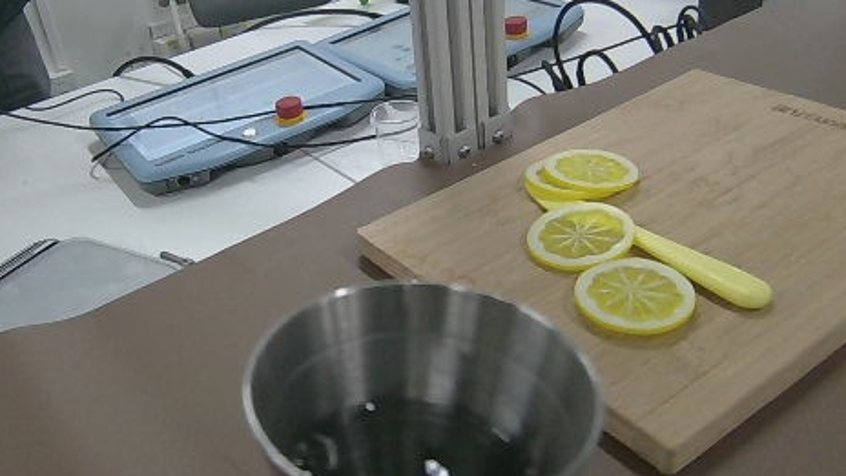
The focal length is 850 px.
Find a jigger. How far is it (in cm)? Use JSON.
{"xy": [427, 416], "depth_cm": 17.0}
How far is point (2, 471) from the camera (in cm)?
41.7
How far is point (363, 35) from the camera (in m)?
1.127
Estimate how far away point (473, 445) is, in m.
0.166
